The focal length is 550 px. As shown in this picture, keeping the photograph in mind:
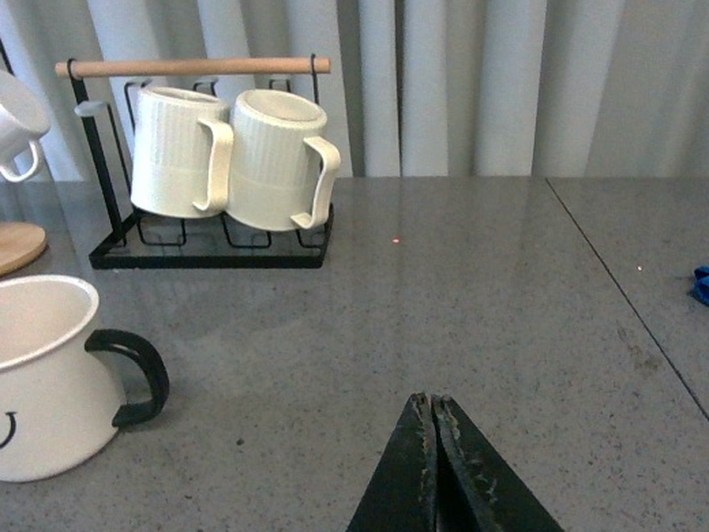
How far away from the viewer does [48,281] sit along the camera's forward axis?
33.1cm

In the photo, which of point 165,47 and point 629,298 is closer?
point 629,298

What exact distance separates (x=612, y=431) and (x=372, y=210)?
382mm

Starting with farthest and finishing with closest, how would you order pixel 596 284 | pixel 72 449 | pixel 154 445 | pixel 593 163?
pixel 593 163, pixel 596 284, pixel 154 445, pixel 72 449

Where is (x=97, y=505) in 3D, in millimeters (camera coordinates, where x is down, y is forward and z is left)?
(131, 293, 141)

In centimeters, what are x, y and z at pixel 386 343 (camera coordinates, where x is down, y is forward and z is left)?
(5.9, 41.6, -2.5)

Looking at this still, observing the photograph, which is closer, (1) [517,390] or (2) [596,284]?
(1) [517,390]

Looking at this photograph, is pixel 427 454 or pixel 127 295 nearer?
pixel 427 454

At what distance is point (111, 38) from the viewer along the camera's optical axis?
2.168ft

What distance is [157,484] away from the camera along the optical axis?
0.304 metres

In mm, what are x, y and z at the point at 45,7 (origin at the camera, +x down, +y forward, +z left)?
(-308, 659, 368)

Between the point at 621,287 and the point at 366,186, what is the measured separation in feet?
1.143

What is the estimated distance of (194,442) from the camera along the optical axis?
331mm

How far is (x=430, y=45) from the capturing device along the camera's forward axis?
0.651 meters

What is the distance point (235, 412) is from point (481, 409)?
0.161m

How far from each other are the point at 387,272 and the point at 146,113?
0.811ft

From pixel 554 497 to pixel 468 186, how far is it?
47.5cm

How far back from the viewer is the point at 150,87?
0.467 m

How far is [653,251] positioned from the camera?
1.751 ft

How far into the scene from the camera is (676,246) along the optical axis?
0.541 meters

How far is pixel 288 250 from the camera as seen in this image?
21.68 inches

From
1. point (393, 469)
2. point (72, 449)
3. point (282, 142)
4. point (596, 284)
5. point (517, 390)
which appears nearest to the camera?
point (393, 469)

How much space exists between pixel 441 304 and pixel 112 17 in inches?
20.35
